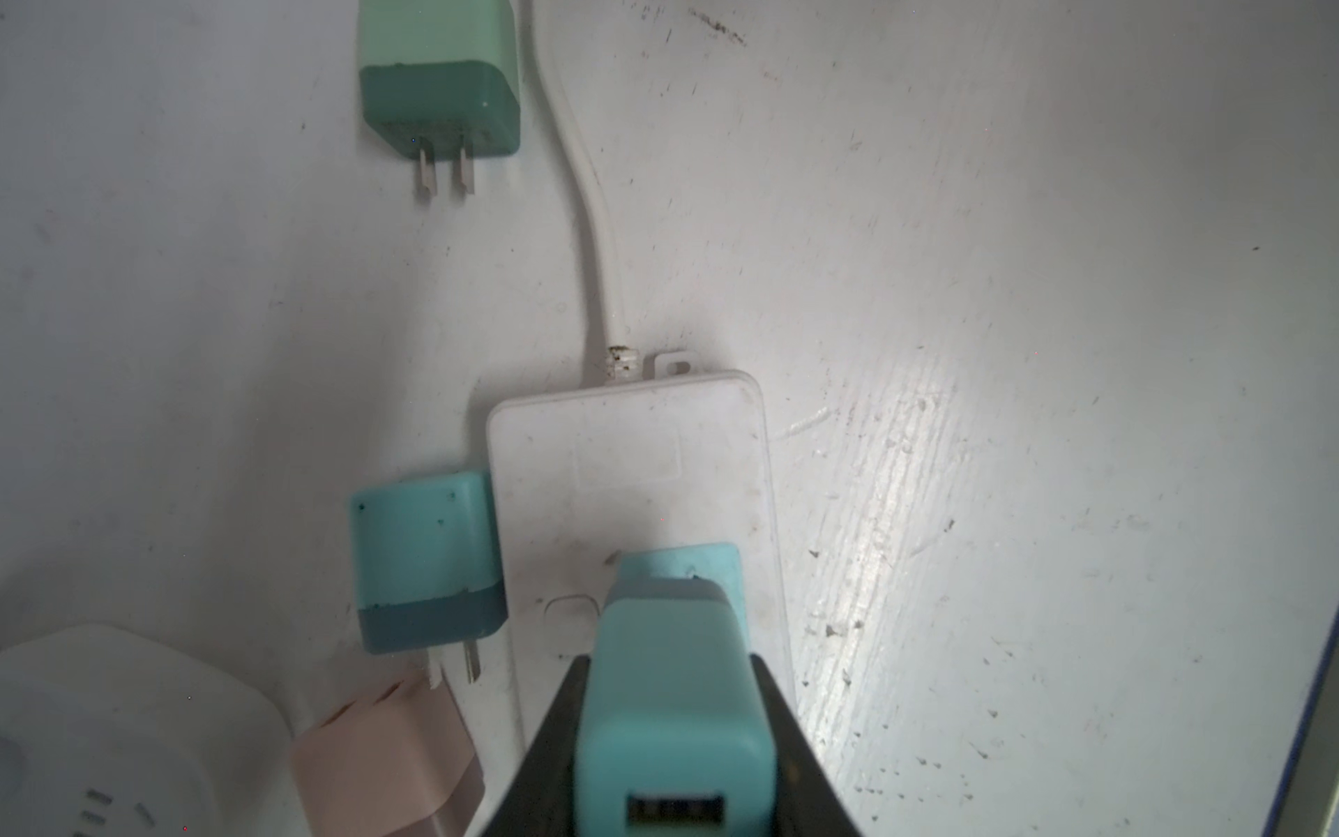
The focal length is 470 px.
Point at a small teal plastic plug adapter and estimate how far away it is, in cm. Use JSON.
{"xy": [674, 717], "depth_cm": 6.2}
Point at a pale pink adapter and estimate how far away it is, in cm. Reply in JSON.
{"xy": [391, 761], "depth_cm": 13.7}
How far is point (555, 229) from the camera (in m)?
0.16
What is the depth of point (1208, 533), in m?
0.16
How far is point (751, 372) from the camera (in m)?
0.16
